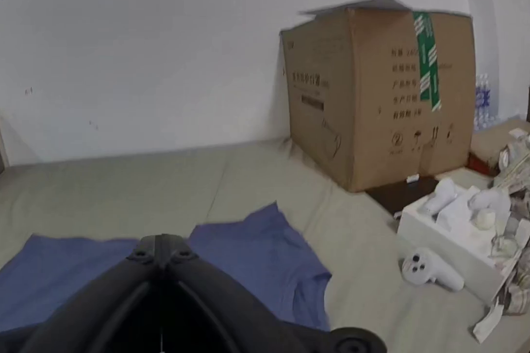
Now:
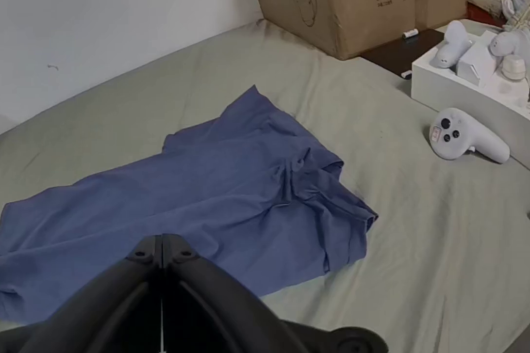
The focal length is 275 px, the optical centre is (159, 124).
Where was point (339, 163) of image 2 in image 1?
[328, 275]
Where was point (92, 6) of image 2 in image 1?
[147, 84]
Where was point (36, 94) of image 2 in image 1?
[69, 142]
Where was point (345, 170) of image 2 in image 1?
[331, 282]
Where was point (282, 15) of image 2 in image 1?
[308, 141]
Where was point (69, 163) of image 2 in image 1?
[98, 220]
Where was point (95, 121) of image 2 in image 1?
[126, 189]
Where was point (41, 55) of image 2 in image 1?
[87, 110]
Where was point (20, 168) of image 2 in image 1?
[45, 206]
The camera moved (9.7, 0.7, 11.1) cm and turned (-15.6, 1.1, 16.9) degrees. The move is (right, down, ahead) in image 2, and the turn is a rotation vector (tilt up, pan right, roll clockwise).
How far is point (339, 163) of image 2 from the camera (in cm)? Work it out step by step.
Match in image 1: (328, 275)
Lens distortion: too large to triangulate
Depth by eye ≈ 30.7 cm
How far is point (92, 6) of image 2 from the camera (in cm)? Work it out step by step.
Match in image 1: (147, 84)
Lens distortion: too large to triangulate
Depth by eye ≈ 104.1 cm
